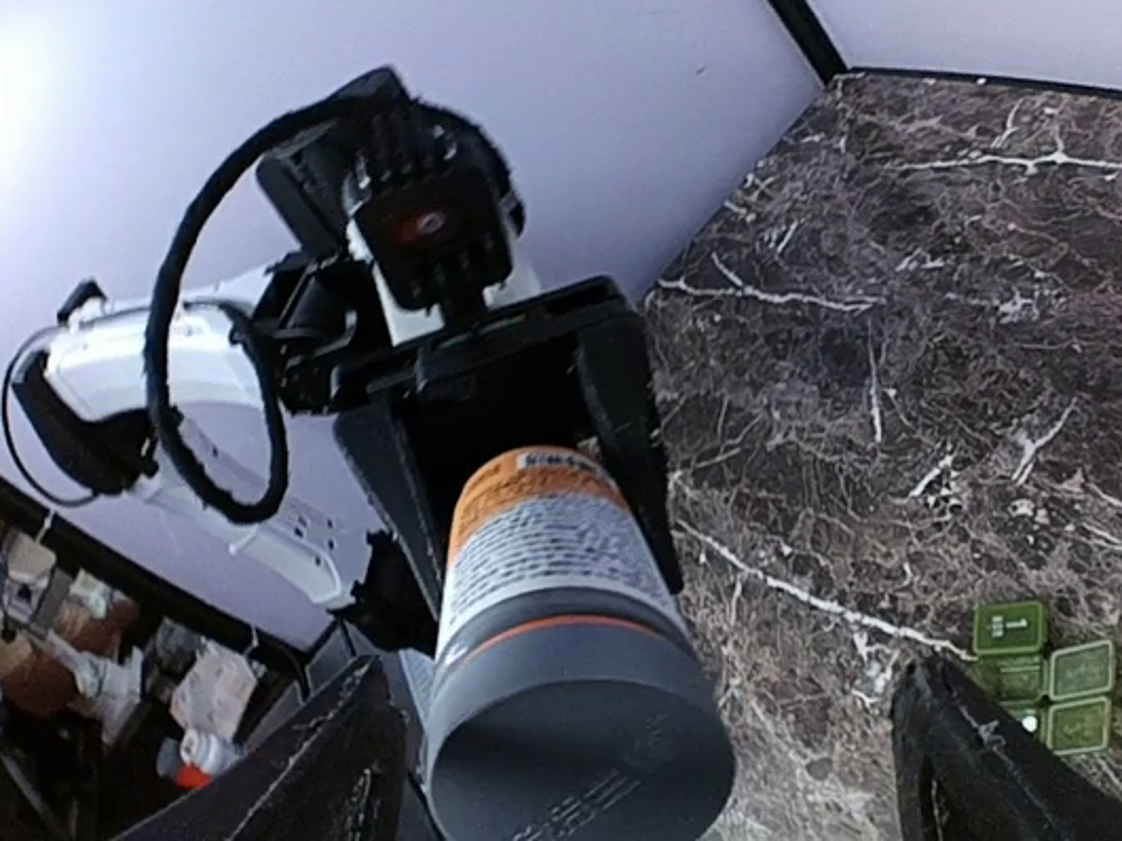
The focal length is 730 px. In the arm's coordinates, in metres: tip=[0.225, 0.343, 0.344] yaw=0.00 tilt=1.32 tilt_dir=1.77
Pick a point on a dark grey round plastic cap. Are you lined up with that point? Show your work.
Dark grey round plastic cap: pixel (582, 734)
Where the gripper would land if lowered vertically: (669, 709)
Error right in the picture ≈ -0.012 m
Error up in the picture ≈ -0.003 m
Picture right, in the arm's axes = (cos(yaw), sin(yaw)) = (cos(0.00), sin(0.00)) = (1.000, 0.000)
Picture up, in the arm's axes = (-sin(yaw), cos(yaw)) = (0.000, 1.000)
Move = error right * picture right + error up * picture up = -0.012 * (1.000, 0.000) + (-0.003) * (0.000, 1.000) = (-0.012, -0.003) m
Target = tip + move = (0.225, 0.343) + (-0.012, -0.003) = (0.213, 0.340) m
Length of the move = sqrt((-0.012)^2 + (-0.003)^2) = 0.012 m
Lined up (within 0.02 m)? 0.012 < 0.02, so yes
